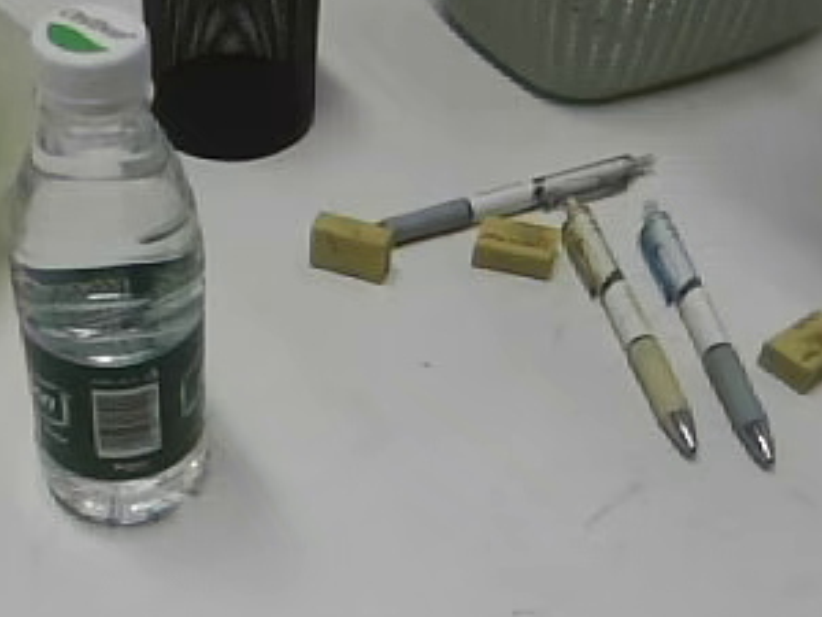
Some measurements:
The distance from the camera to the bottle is 15 inches.
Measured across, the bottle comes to 2 inches.
